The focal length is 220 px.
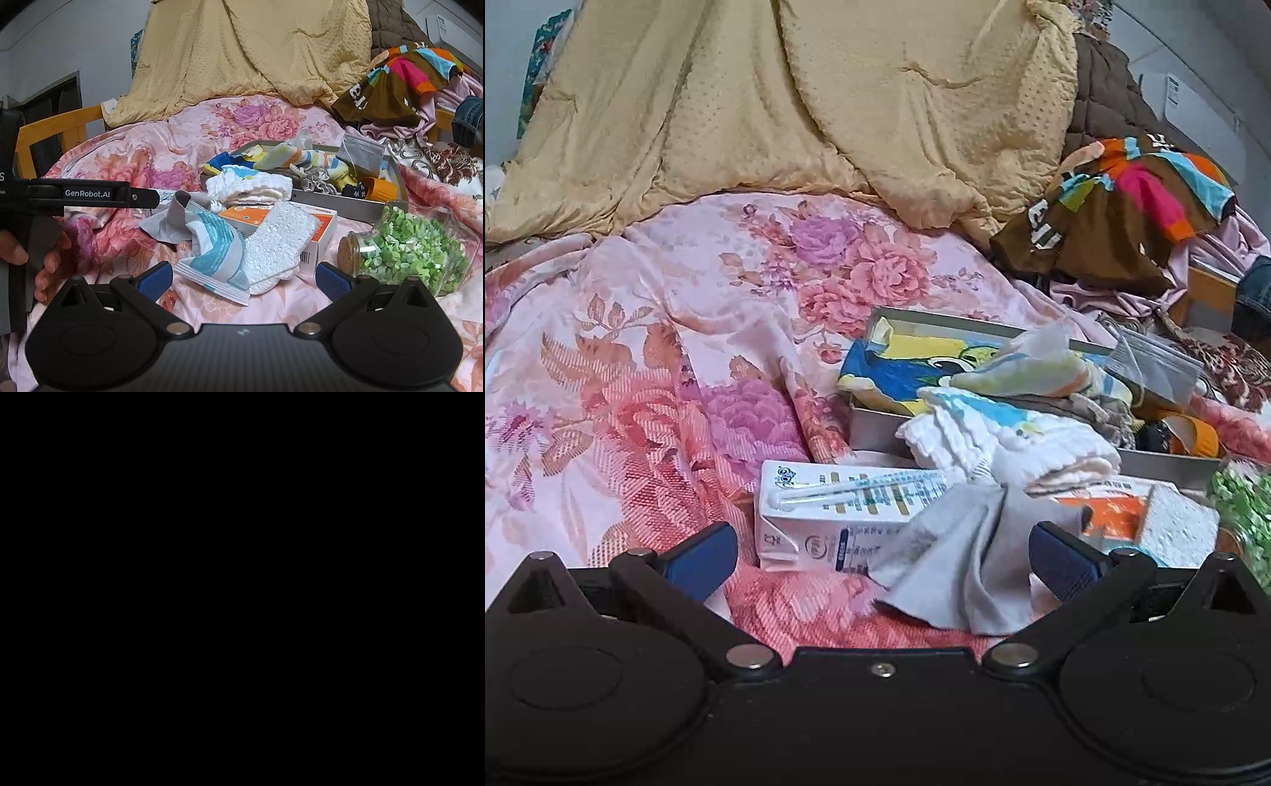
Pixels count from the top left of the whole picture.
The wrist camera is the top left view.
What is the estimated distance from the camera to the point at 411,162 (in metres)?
0.400

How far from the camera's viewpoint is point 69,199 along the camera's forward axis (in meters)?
0.127

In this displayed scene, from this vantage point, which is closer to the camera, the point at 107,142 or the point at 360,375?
the point at 360,375

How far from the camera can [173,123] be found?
0.736 meters

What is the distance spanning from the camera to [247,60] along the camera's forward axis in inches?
33.83

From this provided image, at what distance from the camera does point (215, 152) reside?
1.932ft

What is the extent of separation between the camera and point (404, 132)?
0.482m

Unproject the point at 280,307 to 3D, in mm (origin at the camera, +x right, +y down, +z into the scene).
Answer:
(32, 89, 190)

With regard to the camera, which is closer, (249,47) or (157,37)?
(249,47)

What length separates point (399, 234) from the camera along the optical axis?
0.202 metres

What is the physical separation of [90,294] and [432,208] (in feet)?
1.098

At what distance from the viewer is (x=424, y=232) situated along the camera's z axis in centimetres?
19.0

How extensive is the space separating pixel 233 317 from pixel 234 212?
13.3 centimetres

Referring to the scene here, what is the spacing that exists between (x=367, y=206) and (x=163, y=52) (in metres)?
1.230

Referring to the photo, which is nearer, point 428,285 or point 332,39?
point 428,285

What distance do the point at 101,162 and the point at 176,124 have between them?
0.419 meters

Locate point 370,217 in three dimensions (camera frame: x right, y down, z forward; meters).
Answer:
(0.180, 0.011, 0.283)

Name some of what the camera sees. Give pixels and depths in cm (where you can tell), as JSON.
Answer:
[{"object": "grey mask pouch", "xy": [360, 154], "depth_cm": 31.5}, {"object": "orange box", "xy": [320, 223]}, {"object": "grey cloth", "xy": [169, 223], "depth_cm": 24.1}, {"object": "blue-white packet", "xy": [218, 250], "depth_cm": 18.1}, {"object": "grey metal tray", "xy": [338, 205]}, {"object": "white folded towel", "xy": [251, 187], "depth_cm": 28.2}]
